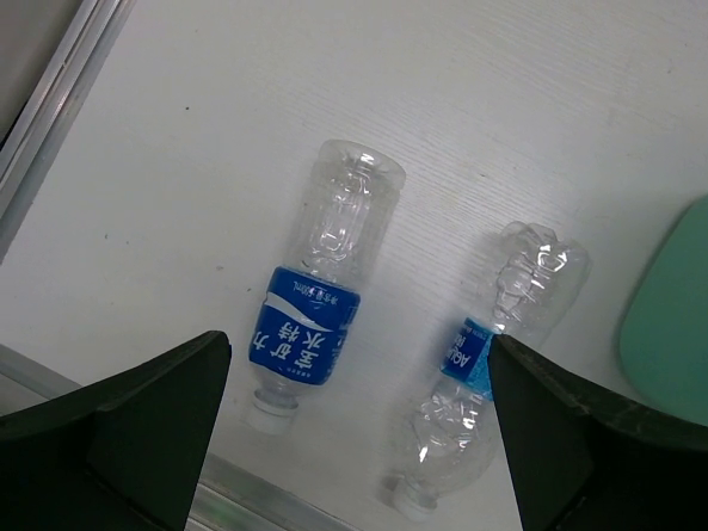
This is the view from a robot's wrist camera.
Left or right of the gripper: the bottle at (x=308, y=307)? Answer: Left
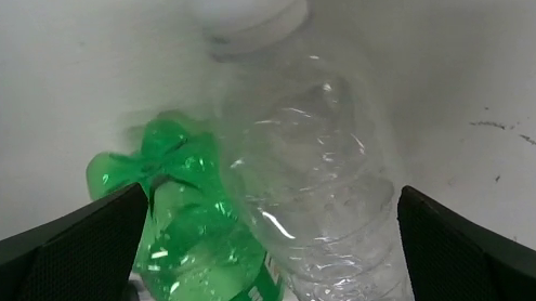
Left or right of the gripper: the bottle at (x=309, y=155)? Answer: Right
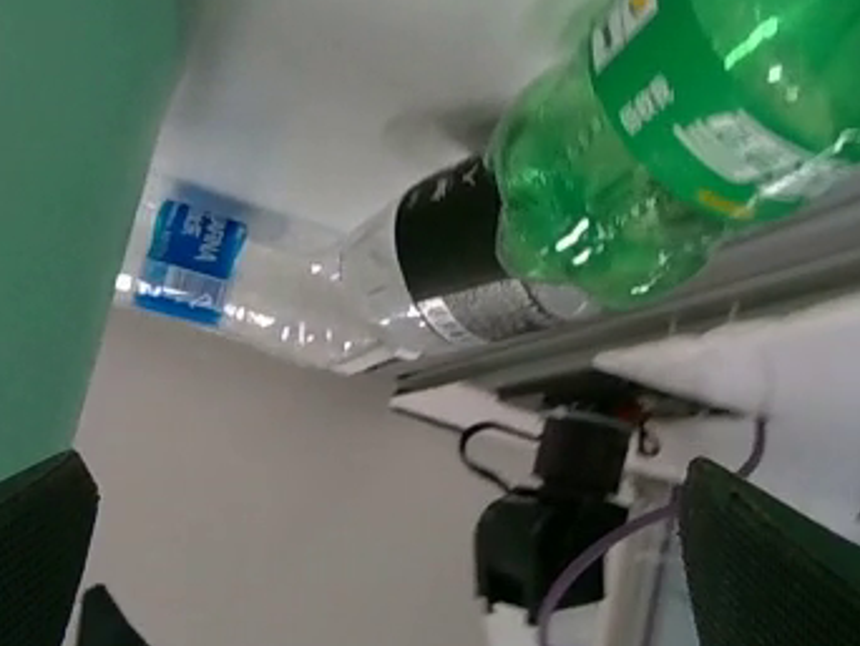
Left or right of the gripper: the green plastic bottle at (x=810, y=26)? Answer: Right
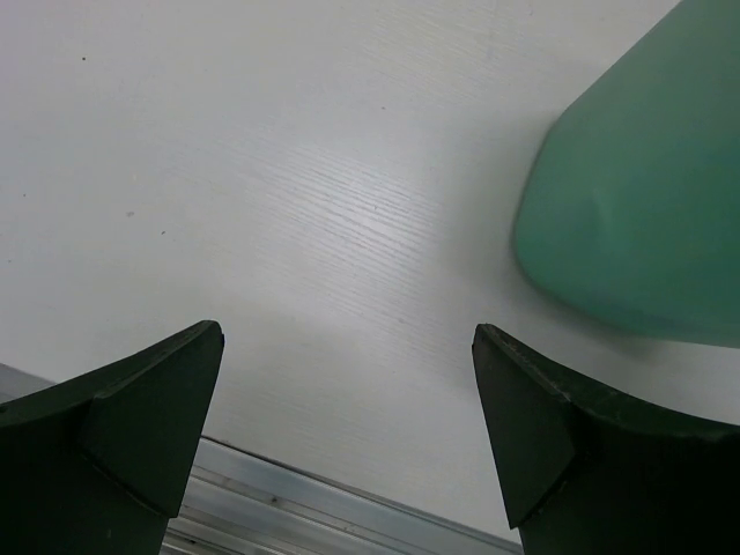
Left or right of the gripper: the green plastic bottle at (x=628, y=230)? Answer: Right
